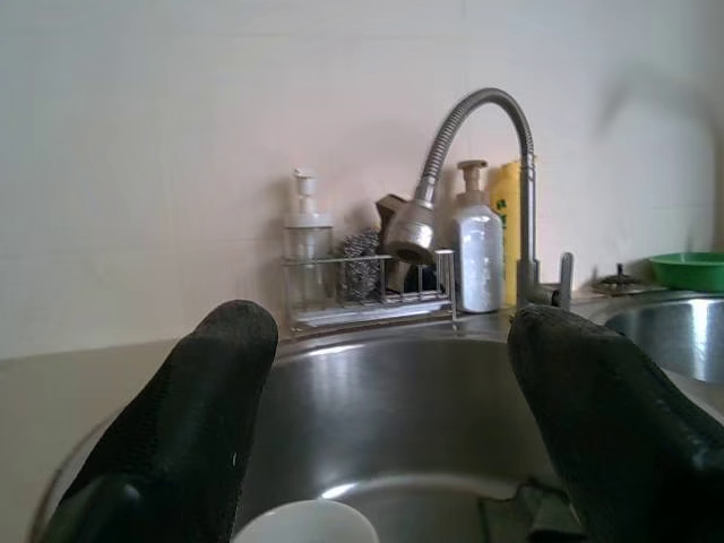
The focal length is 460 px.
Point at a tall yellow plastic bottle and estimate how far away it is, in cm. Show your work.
Pixel: (506, 181)
Edge pixels: (505, 164), (505, 302)
Size in pixels = 302 − 164 = 138 px
True size ≈ 17.7 cm
Depth = focal length × true size / size in pixels = 460 × 17.7 / 138 = 59.0 cm
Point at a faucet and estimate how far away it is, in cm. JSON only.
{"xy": [411, 232], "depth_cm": 33.3}
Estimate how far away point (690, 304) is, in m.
0.576
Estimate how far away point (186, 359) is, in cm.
7.3
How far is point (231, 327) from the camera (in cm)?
8.6
